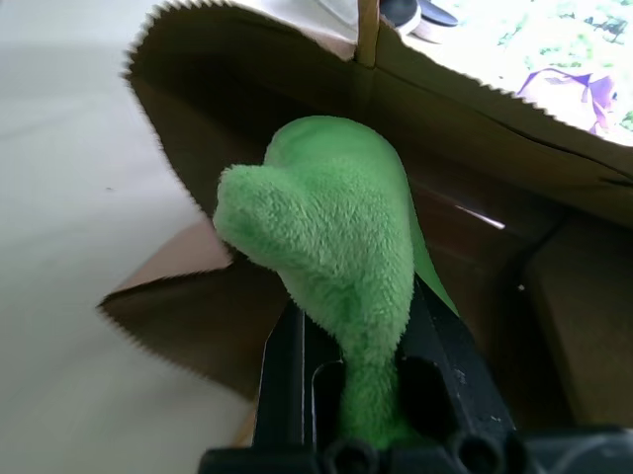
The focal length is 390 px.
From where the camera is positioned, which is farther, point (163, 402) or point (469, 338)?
point (163, 402)

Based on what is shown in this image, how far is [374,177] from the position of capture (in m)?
0.068

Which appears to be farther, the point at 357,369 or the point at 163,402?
the point at 163,402

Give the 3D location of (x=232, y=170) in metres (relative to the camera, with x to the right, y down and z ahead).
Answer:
(-0.012, -0.010, 0.058)

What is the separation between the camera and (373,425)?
0.193ft

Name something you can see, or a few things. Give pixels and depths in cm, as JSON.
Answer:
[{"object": "green plush toy", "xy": [330, 238], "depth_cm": 5.8}]

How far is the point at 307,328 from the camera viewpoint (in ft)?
0.212

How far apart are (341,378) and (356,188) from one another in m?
0.030

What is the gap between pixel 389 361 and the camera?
59 millimetres

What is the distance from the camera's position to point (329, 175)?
63 millimetres

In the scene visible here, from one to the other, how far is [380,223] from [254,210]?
0.020 metres

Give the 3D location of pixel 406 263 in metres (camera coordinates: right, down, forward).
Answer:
(0.016, 0.004, 0.064)

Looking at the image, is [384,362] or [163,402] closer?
[384,362]

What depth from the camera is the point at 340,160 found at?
0.067 m

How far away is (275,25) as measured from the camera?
0.073m

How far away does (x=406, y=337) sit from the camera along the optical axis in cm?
6.1

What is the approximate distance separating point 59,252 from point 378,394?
178mm
